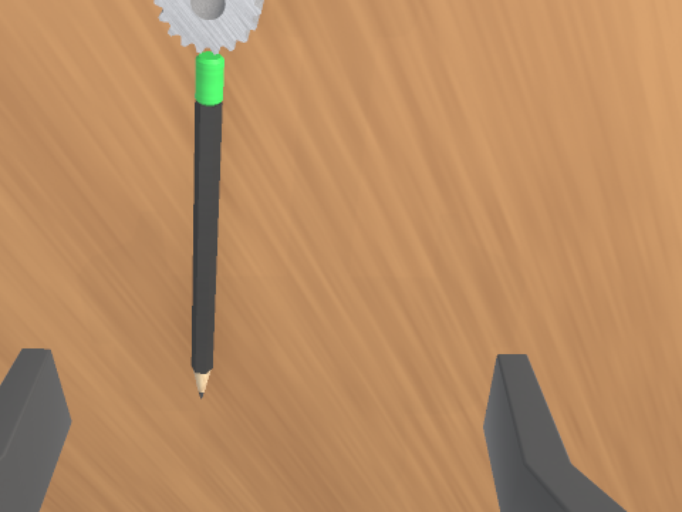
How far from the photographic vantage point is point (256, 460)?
13.05 inches

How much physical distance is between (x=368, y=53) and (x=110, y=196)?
0.098m

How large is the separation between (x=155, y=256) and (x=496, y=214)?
0.119 metres

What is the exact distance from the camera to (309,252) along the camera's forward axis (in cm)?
26.5

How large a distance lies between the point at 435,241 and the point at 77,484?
0.668 feet

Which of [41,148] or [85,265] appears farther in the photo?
[85,265]

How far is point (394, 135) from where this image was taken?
23.9 centimetres

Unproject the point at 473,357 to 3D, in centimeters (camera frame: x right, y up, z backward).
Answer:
(5.2, -3.9, -29.6)

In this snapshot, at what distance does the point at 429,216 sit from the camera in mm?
257

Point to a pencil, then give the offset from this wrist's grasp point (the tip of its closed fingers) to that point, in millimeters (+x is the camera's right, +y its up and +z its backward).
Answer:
[206,209], offset (-31, 40, -105)

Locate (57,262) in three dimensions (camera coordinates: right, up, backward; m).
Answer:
(-0.101, -0.002, -0.266)

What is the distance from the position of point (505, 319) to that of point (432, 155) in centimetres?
7.6

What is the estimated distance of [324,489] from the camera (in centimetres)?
34.4

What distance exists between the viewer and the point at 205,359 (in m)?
0.284

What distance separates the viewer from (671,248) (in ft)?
0.871

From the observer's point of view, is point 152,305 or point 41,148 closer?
point 41,148

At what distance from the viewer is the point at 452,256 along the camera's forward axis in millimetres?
267
